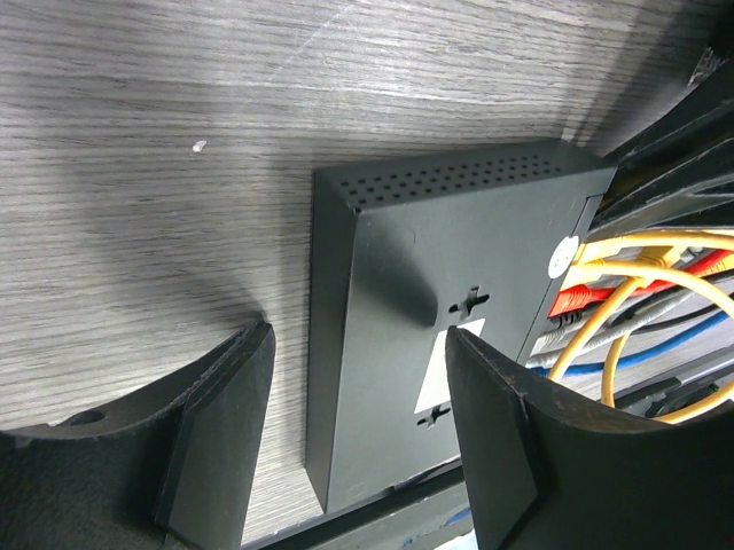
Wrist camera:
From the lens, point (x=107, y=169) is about 100 millimeters away.
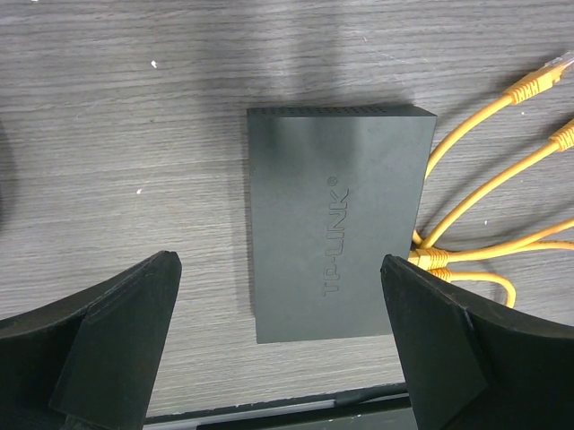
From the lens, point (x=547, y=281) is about 293 millimeters away.
